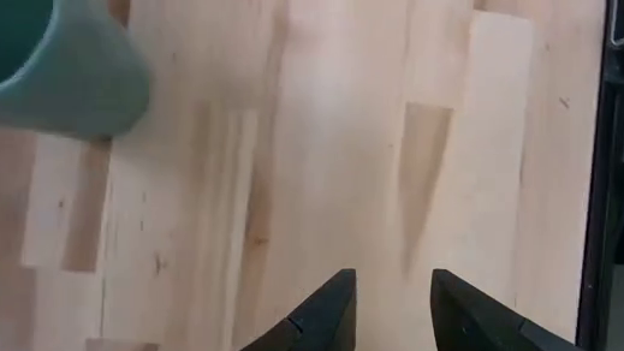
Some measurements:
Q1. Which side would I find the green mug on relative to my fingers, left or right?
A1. Left, judging by the image.

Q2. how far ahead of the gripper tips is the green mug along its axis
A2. About 3.2 in along the axis.

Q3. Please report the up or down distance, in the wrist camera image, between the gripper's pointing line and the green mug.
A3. Estimate: 2.2 in up.

